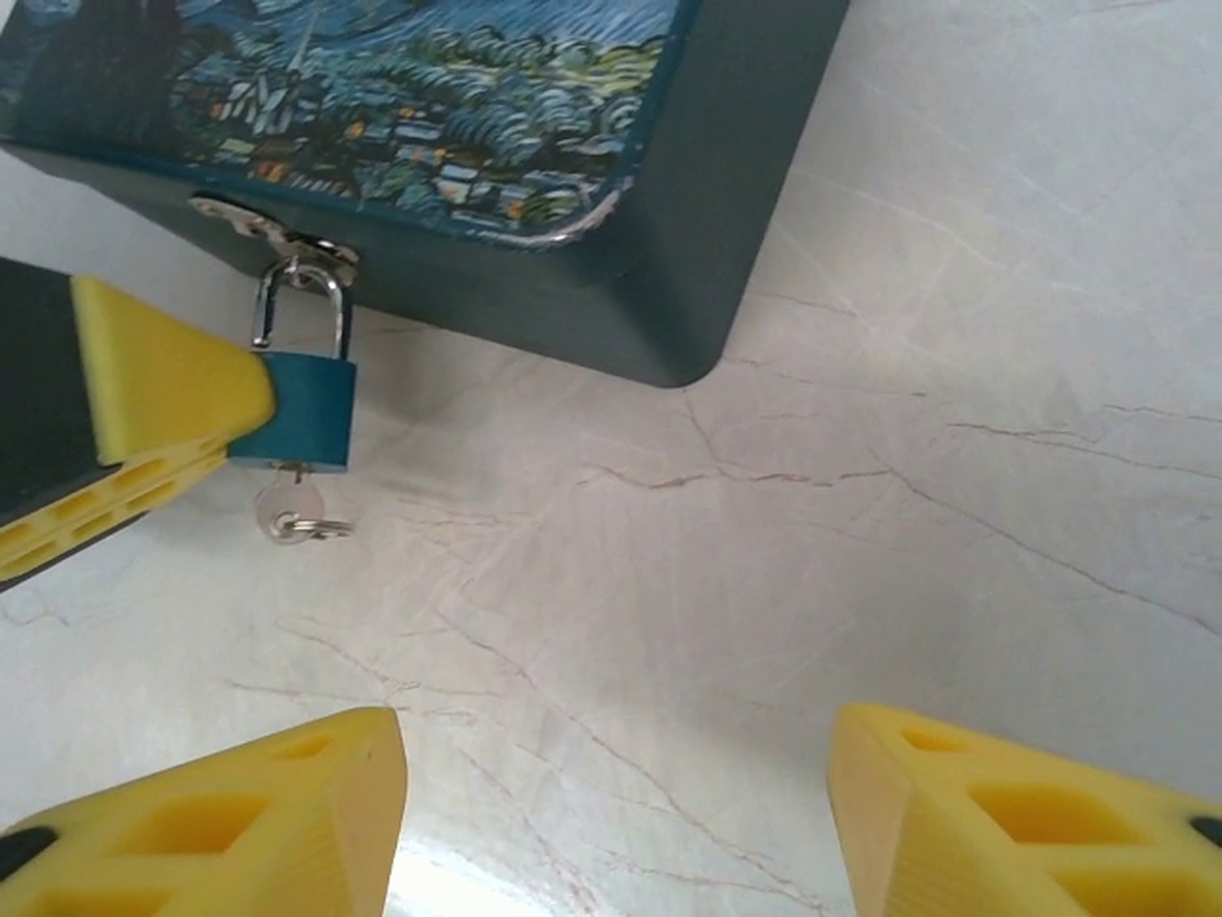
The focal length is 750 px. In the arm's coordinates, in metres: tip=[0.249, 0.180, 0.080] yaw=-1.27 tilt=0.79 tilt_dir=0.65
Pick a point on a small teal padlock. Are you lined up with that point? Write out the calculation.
Small teal padlock: at (306, 405)
Spot straight below the gripper: (724, 714)
Gap right in the picture ≈ -0.078 m
Gap up in the picture ≈ 0.065 m
Picture right, in the arm's axes = (cos(yaw), sin(yaw)) = (cos(-1.27), sin(-1.27)) = (0.296, -0.955)
Picture up, in the arm's axes = (-sin(yaw), cos(yaw)) = (0.955, 0.296)
Move = gap right × picture right + gap up × picture up = -0.078 × (0.296, -0.955) + 0.065 × (0.955, 0.296) = (0.039, 0.094) m
Goal = tip + move = (0.249, 0.180) + (0.039, 0.094) = (0.288, 0.274) m
Length of the move = √(0.039² + 0.094²) = 0.102 m
Lined up (within 0.02 m)? 0.102 ≥ 0.02, so no
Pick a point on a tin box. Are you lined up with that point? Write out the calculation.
Tin box: at (478, 153)
Spot straight below the gripper: (724, 714)
Gap right in the picture ≈ -0.019 m
Gap up in the picture ≈ 0.088 m
Picture right, in the arm's axes = (cos(yaw), sin(yaw)) = (cos(-1.27), sin(-1.27)) = (0.296, -0.955)
Picture up, in the arm's axes = (-sin(yaw), cos(yaw)) = (0.955, 0.296)
Move = gap right × picture right + gap up × picture up = -0.019 × (0.296, -0.955) + 0.088 × (0.955, 0.296) = (0.078, 0.044) m
Goal = tip + move = (0.249, 0.180) + (0.078, 0.044) = (0.327, 0.224) m
Length of the move = √(0.078² + 0.044²) = 0.090 m
Lined up (within 0.02 m)? 0.090 ≥ 0.02, so no
